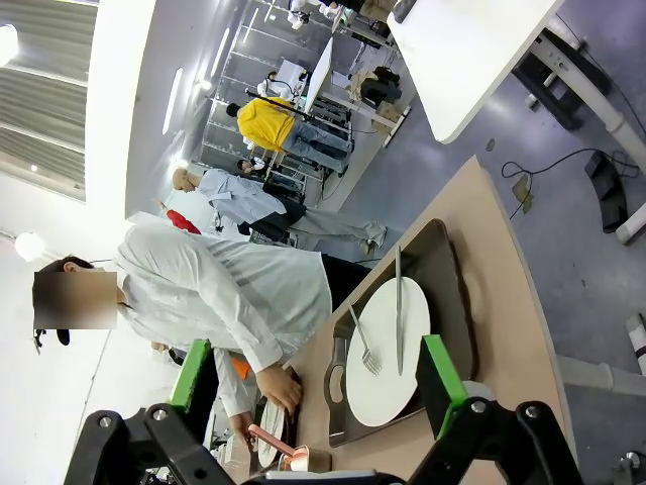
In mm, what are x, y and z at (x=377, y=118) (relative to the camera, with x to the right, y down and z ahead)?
(465, -1138, 3041)

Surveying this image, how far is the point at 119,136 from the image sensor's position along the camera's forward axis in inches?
145.44

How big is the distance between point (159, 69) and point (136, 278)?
3481mm

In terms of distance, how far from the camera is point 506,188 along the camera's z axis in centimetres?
165.9

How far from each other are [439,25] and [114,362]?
196.52 inches

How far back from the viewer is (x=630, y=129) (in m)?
0.72

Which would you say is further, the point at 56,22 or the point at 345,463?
the point at 56,22

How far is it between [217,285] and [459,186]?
0.64 meters

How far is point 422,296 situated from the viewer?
0.54m

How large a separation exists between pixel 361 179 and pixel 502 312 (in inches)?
131.31

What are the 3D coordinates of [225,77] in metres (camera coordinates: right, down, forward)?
(-1.531, -2.671, 5.128)

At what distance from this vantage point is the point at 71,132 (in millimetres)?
3968

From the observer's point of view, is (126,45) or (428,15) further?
(126,45)

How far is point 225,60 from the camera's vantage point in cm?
483.7

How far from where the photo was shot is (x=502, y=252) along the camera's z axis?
43.9cm

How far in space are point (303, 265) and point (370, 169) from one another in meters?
2.53

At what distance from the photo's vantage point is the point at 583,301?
108.2cm

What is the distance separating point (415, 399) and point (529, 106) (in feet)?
5.74

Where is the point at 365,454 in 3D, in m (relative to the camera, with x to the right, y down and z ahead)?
(0.072, 0.353, 0.558)

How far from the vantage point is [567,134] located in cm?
133.7

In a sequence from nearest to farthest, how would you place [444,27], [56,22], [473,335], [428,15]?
[473,335], [444,27], [428,15], [56,22]

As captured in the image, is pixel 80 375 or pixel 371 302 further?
pixel 80 375

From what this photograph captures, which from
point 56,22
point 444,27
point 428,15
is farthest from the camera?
point 56,22
